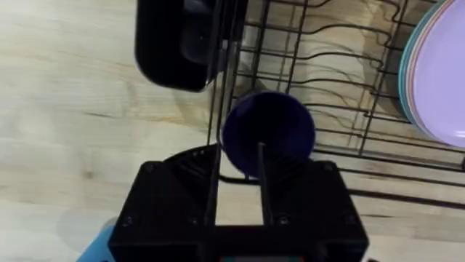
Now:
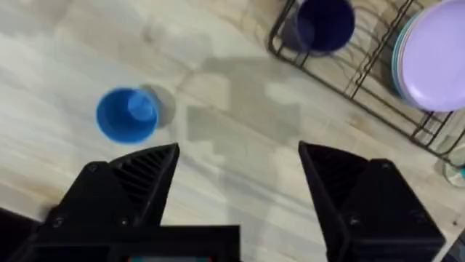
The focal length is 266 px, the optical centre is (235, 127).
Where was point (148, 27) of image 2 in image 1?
[81, 167]
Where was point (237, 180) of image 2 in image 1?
out of view
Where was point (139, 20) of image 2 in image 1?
[68, 164]
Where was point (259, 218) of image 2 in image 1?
out of view
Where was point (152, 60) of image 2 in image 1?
[102, 198]
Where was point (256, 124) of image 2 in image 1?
[248, 220]
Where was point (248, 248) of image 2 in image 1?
out of view
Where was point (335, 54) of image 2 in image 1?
[317, 110]
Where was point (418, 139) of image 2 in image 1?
out of view
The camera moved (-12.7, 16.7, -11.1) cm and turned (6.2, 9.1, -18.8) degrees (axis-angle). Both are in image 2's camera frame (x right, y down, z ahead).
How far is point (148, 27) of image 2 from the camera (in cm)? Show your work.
Same point in image 1: (81, 167)
Lens distortion: small
Without the rotation = (81, 167) rotated by (-6.2, -9.1, 18.8) degrees = (6, 136)
Disparity in x = 6 - 148 = -142 px
Pixels from centre = 6 - 235 = -229 px
Depth = (focal length · move right - pixels from centre · move ahead) / disparity = (266 · (-12.7) - (-229) · (-11.1)) / (-142) = (-3378.2 - 2541.9) / (-142) = -5920.1 / (-142) = 41.7 cm
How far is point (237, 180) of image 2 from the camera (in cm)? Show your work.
Same point in image 1: out of view, so can't triangulate
Depth by eye ≈ 48.5 cm
